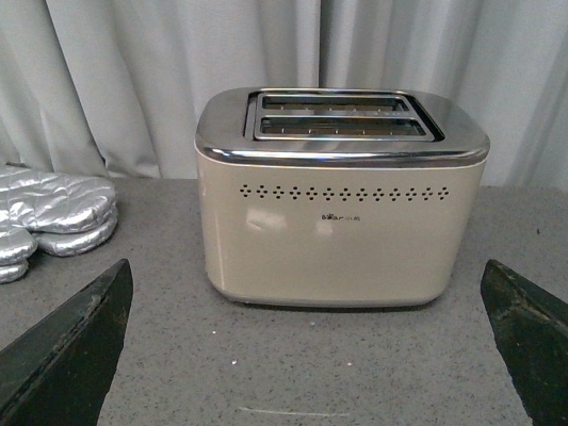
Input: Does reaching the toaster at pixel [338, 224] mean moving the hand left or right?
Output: right
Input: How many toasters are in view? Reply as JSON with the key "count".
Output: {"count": 1}
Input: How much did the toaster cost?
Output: The photo can't show what the toaster cost, so I can't tell.
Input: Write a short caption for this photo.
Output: A kitchen appliance with a shiny metal top stands on a speckled grey surface in front of a pale curtain.
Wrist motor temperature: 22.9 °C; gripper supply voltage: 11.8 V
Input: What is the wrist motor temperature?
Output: 22.9 °C
